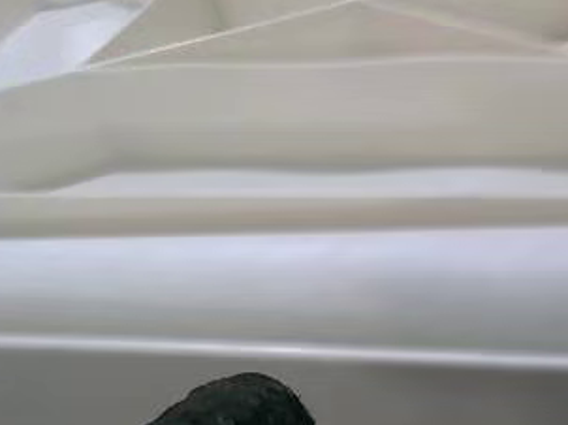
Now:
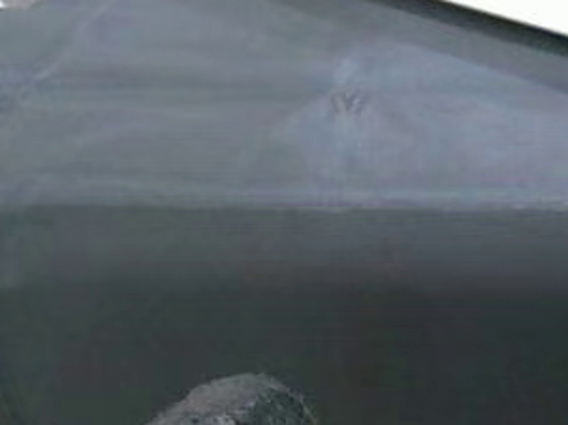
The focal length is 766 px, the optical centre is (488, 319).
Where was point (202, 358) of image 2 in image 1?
out of view
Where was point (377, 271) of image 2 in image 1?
out of view
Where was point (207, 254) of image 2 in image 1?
out of view
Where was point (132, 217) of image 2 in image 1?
out of view
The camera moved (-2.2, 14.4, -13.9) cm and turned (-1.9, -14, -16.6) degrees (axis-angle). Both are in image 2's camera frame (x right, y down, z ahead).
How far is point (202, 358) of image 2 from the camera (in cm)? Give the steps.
In image 1: out of view, so can't triangulate
Depth ~ 27.0 cm
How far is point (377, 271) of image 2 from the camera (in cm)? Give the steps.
In image 1: out of view, so can't triangulate
Depth ~ 24.8 cm
